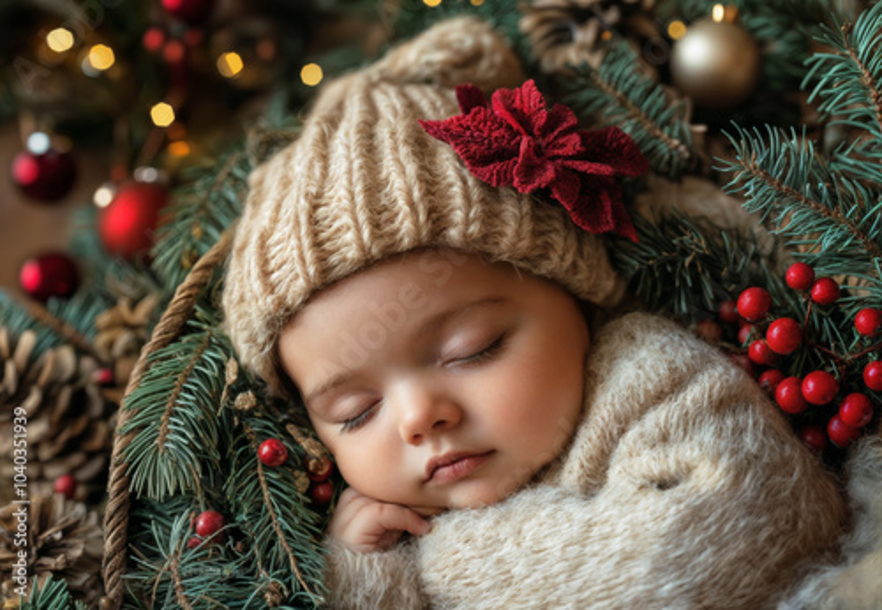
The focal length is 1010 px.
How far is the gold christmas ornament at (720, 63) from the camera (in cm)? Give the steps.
Edge pixels: (708, 16), (708, 108)
Actual size ≈ 3.7 cm
Size in pixels = 108 - 16 = 92 px
Distance = focal length × actual size / size in pixels = 1010 × 3.7 / 92 = 40.6 cm
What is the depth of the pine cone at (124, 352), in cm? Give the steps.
Edge pixels: (155, 293), (108, 399)
Actual size ≈ 5.0 cm
Size in pixels = √((155 - 108)² + (399 - 293)²) = 116 px
Distance = focal length × actual size / size in pixels = 1010 × 5.0 / 116 = 43.5 cm
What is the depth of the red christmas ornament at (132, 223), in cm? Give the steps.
Edge pixels: (141, 182), (116, 254)
Actual size ≈ 3.5 cm
Size in pixels = √((141 - 116)² + (254 - 182)²) = 76 px
Distance = focal length × actual size / size in pixels = 1010 × 3.5 / 76 = 46.5 cm
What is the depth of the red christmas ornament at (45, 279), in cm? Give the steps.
Edge pixels: (19, 276), (79, 276)
Actual size ≈ 2.9 cm
Size in pixels = 79 - 19 = 60 px
Distance = focal length × actual size / size in pixels = 1010 × 2.9 / 60 = 48.8 cm
